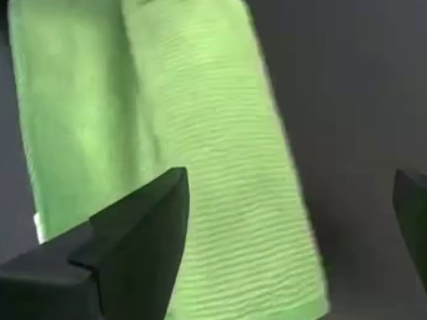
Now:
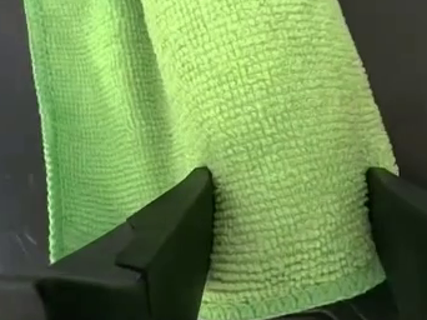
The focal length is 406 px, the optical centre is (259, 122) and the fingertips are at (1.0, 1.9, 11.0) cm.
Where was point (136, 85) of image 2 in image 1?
[120, 173]
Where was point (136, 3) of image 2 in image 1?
[123, 100]
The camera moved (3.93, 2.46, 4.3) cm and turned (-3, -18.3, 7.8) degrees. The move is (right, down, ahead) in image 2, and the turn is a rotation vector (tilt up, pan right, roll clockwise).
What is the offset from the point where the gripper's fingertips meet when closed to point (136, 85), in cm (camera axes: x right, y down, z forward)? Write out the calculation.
Match in image 1: (120, 173)
Lens distortion: small
With the camera's turn undone = (120, 173) rotated by (3, 18.3, -7.8) degrees = (261, 158)
Parallax in x = 261 − 136 = 125 px
Pixels from centre = 261 − 259 = 2 px
Depth = (focal length × move right − pixels from centre × move ahead) ÷ parallax = (406 × 3.93 − 2 × 4.3) ÷ 125 = (1595.58 − 8.6) ÷ 125 = 1586.98 ÷ 125 = 12.7 cm
Right of the camera = (x − centre x) × depth ÷ focal length = (136 − 259) × 12.7 ÷ 406 = -3.8 cm
Down from the camera = (y − centre y) × depth ÷ focal length = (85 − 122) × 12.7 ÷ 406 = -1.2 cm
Offset = (right, down, depth) − fingertips = (-3.8, -1.2, 12.7) − (1.0, 1.9, 11.0) = (-4.8, -3.1, 1.7) cm
Would closing now pinch that exact spot? no
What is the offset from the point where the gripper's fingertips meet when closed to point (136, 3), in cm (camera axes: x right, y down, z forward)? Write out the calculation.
Match in image 1: (123, 100)
Lens distortion: small
With the camera's turn undone = (123, 100) rotated by (3, 18.3, -7.8) degrees = (254, 89)
Parallax in x = 254 − 136 = 118 px
Pixels from centre = 254 − 259 = -5 px
Depth = (focal length × move right − pixels from centre × move ahead) ÷ parallax = (406 × 3.93 − (-5) × 4.3) ÷ 118 = (1595.58 − (-21.5)) ÷ 118 = 1617.08 ÷ 118 = 13.7 cm
Right of the camera = (x − centre x) × depth ÷ focal length = (136 − 259) × 13.7 ÷ 406 = -4.2 cm
Down from the camera = (y − centre y) × depth ÷ focal length = (3 − 122) × 13.7 ÷ 406 = -4.0 cm
Offset = (right, down, depth) − fingertips = (-4.2, -4.0, 13.7) − (1.0, 1.9, 11.0) = (-5.2, -5.9, 2.7) cm
Would closing now pinch that exact spot? no
